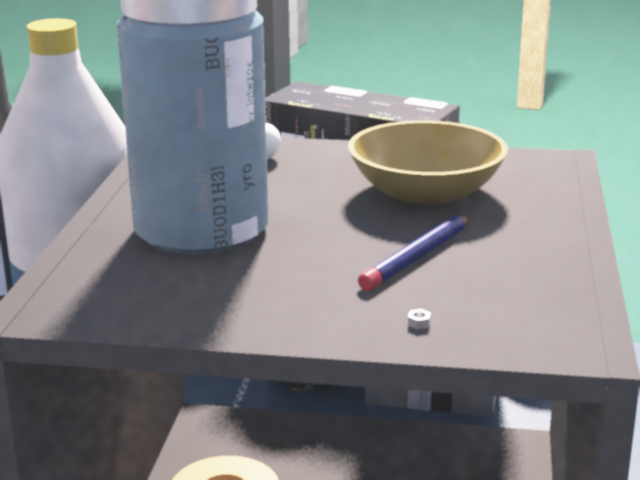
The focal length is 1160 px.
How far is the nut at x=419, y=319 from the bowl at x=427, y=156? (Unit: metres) 0.203 metres
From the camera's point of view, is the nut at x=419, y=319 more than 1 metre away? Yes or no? no
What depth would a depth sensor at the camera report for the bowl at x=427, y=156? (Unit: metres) 0.714 metres
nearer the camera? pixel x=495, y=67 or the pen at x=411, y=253 the pen at x=411, y=253
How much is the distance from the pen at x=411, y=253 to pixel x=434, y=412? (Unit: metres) 0.325 metres
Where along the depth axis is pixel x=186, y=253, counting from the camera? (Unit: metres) 0.609 metres
